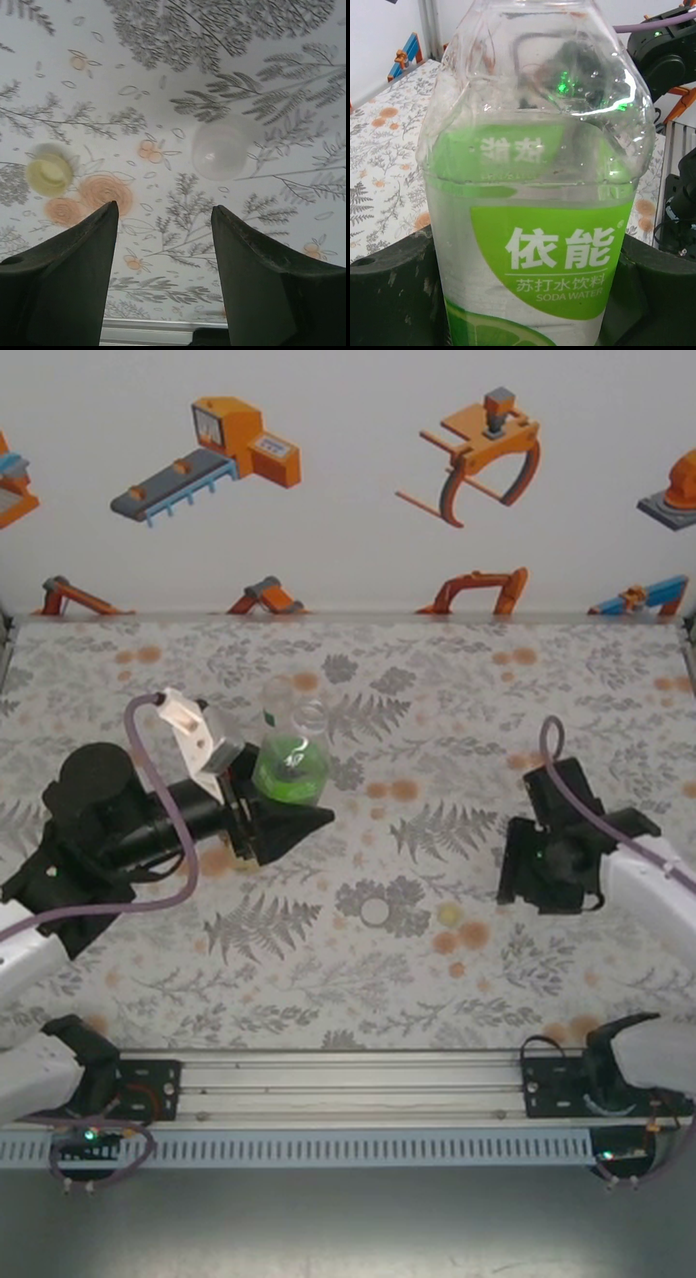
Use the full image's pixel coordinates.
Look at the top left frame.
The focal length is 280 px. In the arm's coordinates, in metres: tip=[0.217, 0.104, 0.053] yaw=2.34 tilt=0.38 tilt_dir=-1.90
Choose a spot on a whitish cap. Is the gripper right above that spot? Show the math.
Whitish cap: at (223, 150)
Where the gripper would land: (176, 168)
Gap right in the picture ~ 0.029 m
Gap up in the picture ~ 0.015 m
Picture right, in the arm's axes = (cos(yaw), sin(yaw)) = (cos(2.34), sin(2.34)) = (-0.696, 0.718)
Picture up, in the arm's axes = (-sin(yaw), cos(yaw)) = (-0.718, -0.696)
Move = gap right * picture right + gap up * picture up = 0.029 * (-0.696, 0.718) + 0.015 * (-0.718, -0.696) = (-0.031, 0.010) m
New position = tip + move = (0.217, 0.104) + (-0.031, 0.010) = (0.186, 0.114) m
Distance to move = sqrt((-0.031)**2 + 0.010**2) = 0.033 m
Lined up (within 0.02 m)? 0.033 >= 0.02, so no
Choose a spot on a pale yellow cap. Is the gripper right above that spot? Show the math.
Pale yellow cap: at (49, 174)
Where the gripper would land: (176, 168)
Gap right in the picture ~ -0.091 m
Gap up in the picture ~ -0.013 m
Picture right, in the arm's axes = (cos(yaw), sin(yaw)) = (cos(2.34), sin(2.34)) = (-0.696, 0.718)
Picture up, in the arm's axes = (-sin(yaw), cos(yaw)) = (-0.718, -0.696)
Move = gap right * picture right + gap up * picture up = -0.091 * (-0.696, 0.718) + (-0.013) * (-0.718, -0.696) = (0.073, -0.056) m
New position = tip + move = (0.217, 0.104) + (0.073, -0.056) = (0.290, 0.048) m
Distance to move = sqrt(0.073**2 + (-0.056)**2) = 0.092 m
Lined up (within 0.02 m)? 0.092 >= 0.02, so no
